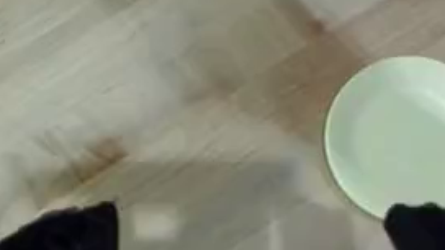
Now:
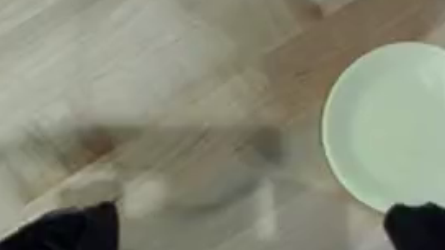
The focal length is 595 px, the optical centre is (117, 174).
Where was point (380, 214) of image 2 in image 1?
[382, 220]
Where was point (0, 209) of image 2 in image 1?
[14, 217]
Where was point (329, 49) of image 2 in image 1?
[331, 63]
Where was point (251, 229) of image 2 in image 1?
[255, 237]
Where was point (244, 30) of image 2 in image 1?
[248, 44]
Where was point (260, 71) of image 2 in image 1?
[264, 83]
